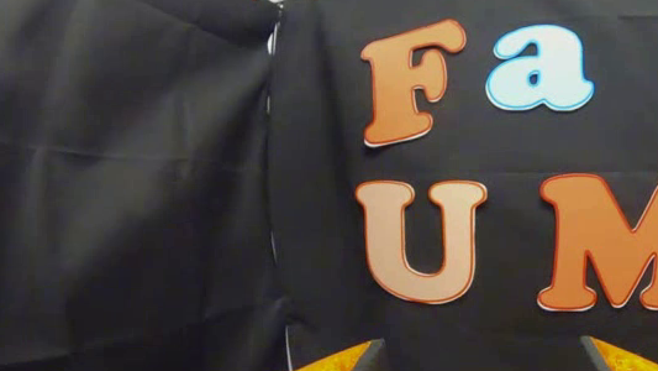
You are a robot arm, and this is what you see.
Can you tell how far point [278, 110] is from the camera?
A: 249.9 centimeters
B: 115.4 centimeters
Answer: B
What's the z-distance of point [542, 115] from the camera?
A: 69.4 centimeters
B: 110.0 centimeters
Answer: A
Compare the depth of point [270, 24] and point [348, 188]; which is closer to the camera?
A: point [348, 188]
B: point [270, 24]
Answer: A
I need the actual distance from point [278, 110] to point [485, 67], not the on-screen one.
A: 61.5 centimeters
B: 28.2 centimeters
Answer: A
